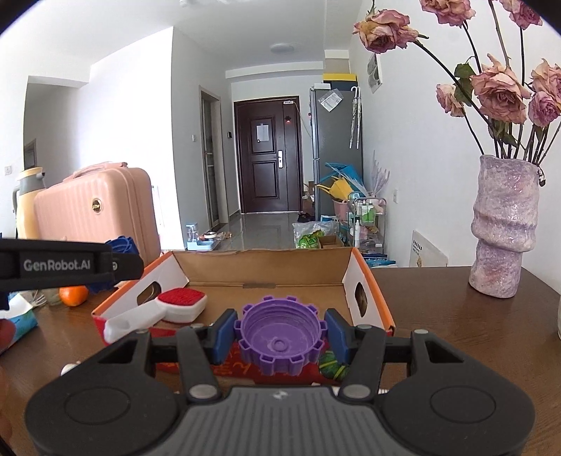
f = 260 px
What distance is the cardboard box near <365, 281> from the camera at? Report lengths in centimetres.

approx. 32.8 centimetres

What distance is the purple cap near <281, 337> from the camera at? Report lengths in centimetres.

approx. 13.7 centimetres

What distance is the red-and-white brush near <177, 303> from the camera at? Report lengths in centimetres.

approx. 28.9 centimetres

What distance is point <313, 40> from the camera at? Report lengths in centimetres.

approx. 267.0 centimetres

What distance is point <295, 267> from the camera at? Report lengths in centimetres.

approx. 44.1 centimetres

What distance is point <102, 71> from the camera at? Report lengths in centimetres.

approx. 209.4 centimetres

